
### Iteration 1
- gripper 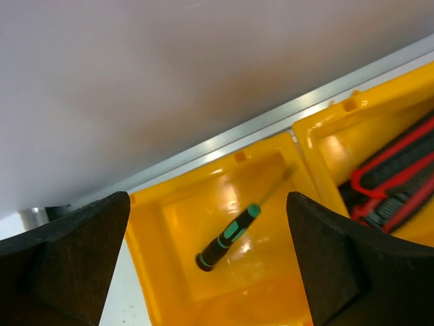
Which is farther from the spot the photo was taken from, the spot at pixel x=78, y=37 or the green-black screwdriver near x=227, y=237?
green-black screwdriver near x=227, y=237

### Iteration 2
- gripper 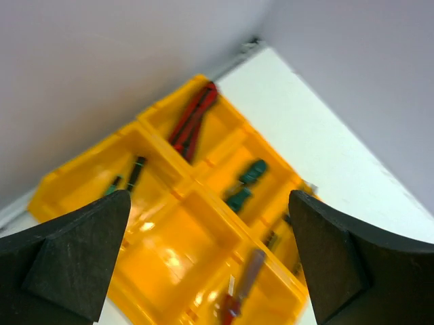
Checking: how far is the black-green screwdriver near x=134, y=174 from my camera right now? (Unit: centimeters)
41.5
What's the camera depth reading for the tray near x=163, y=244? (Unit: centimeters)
40.3
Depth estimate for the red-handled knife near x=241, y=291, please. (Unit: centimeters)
35.4

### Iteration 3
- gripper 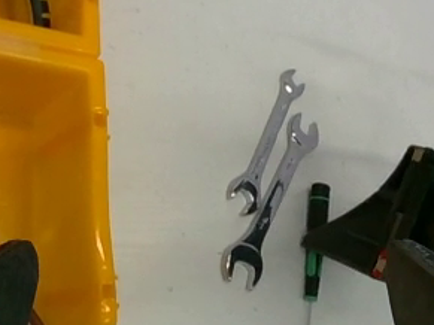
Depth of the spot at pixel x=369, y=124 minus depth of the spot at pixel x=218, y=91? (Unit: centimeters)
10.7
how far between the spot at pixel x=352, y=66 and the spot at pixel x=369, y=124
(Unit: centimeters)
6.0
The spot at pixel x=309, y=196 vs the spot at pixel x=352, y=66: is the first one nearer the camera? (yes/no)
Yes.
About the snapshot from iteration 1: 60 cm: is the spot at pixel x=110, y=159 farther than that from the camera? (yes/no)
No.
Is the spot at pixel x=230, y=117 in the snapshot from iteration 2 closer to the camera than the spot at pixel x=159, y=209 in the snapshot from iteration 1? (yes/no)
No.
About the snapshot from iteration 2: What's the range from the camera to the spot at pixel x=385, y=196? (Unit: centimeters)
59.2
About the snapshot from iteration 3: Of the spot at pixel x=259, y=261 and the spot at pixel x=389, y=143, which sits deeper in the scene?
spot at pixel x=389, y=143
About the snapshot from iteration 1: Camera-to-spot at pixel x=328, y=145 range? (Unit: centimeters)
22.7
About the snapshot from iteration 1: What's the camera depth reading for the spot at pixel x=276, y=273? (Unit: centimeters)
23.7
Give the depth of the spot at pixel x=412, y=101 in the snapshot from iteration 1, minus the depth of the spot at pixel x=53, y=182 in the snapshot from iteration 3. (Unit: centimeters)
-14.8
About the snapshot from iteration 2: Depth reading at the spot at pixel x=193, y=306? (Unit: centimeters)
31.8
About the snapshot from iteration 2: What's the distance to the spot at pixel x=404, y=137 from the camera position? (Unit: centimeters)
55.8
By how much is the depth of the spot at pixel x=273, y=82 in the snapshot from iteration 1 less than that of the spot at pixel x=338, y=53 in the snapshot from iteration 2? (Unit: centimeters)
34.3
